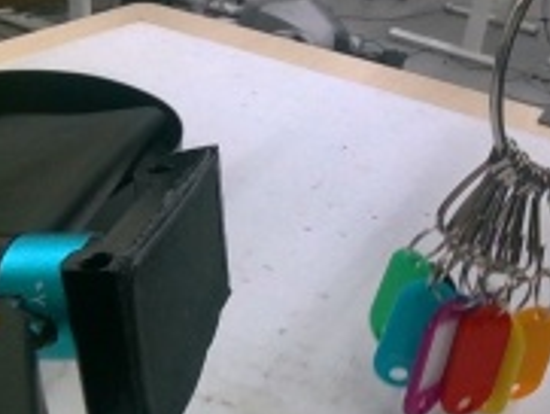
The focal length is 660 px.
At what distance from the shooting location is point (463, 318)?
0.747 feet

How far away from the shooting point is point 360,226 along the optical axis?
36.7 centimetres

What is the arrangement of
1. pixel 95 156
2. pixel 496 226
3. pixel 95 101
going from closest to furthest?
pixel 496 226, pixel 95 156, pixel 95 101

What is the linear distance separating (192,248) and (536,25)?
3.461 metres

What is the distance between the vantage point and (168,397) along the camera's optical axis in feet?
0.271

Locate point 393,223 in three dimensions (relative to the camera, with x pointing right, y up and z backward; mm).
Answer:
(68, -10, -372)

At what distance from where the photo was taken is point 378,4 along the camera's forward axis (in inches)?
125.90

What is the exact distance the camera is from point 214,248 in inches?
3.93

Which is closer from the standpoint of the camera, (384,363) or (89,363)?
(89,363)

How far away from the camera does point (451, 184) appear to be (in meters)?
0.418

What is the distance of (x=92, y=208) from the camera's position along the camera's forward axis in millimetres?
292

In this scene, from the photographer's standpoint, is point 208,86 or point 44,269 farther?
point 208,86

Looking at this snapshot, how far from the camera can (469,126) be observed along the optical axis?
0.501m

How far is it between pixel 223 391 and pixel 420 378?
7.7cm

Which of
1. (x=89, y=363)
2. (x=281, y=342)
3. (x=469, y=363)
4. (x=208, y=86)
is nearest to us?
(x=89, y=363)

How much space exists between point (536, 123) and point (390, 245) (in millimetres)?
292

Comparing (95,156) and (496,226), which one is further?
(95,156)

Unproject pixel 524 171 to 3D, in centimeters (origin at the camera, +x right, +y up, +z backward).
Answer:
(8.1, 1.1, -20.6)

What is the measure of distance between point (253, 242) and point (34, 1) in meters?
2.542

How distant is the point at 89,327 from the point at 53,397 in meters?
0.197

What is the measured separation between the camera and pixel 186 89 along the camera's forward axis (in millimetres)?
508

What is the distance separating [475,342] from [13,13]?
2556mm

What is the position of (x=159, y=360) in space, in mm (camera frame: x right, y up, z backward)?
(-13, -18, -80)
